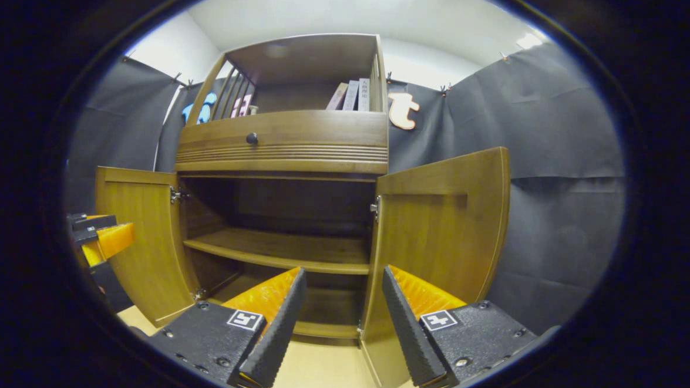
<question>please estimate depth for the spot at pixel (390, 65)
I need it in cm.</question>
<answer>106.2cm</answer>
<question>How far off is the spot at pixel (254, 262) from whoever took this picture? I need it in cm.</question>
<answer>38.5cm</answer>
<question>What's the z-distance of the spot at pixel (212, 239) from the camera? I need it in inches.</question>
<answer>18.1in</answer>
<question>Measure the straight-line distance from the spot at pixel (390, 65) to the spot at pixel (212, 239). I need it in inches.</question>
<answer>61.6in</answer>
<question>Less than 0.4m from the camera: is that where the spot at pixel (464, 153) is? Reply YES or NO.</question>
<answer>NO</answer>
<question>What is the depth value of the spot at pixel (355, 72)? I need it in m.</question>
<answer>0.677m</answer>
